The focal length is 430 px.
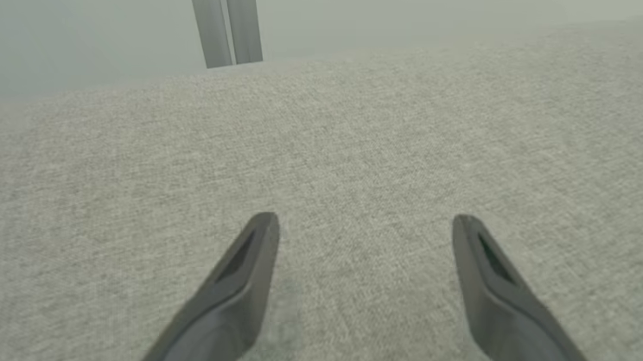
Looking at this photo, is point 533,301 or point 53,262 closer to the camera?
point 533,301

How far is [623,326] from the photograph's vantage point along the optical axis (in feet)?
0.320

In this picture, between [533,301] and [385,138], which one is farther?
[385,138]

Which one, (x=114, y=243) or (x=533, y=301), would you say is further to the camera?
(x=114, y=243)

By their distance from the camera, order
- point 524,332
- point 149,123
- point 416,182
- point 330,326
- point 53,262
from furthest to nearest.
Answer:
point 149,123
point 416,182
point 53,262
point 330,326
point 524,332

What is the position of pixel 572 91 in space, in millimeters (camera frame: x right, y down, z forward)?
(128, -46, 208)

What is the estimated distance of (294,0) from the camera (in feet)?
1.886

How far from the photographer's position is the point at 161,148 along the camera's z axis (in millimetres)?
177

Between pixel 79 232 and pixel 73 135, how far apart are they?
76 mm

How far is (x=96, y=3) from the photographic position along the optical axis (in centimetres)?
50.3

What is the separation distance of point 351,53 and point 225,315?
0.231 m

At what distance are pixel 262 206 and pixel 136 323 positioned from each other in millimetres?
51

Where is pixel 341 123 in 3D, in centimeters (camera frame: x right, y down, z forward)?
(0.9, -2.5, 18.7)

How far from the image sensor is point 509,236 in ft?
0.409

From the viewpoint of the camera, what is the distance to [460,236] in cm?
9.9

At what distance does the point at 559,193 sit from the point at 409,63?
141mm

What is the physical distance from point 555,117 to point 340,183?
0.109 metres

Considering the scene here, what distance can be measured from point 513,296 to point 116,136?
17.1 centimetres

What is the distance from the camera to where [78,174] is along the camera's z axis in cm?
16.2

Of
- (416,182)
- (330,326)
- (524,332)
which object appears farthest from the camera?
(416,182)

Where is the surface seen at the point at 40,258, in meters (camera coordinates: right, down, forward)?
(-0.082, 0.023, 0.126)

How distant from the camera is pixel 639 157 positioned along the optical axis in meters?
0.156

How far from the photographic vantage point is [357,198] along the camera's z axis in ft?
0.467
